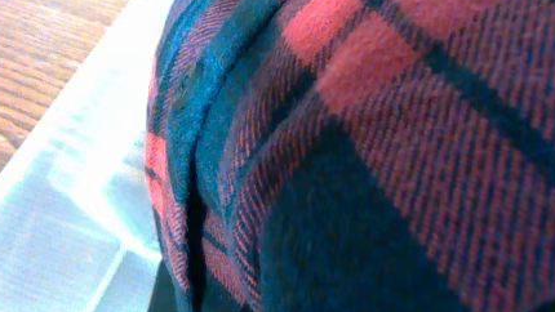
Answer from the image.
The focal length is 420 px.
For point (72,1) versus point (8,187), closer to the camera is point (8,187).
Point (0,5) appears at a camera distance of 40.9 cm.
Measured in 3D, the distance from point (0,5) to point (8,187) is 29.7 cm.
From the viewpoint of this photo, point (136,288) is 29.3 cm away.
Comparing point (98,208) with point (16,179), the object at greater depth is point (98,208).
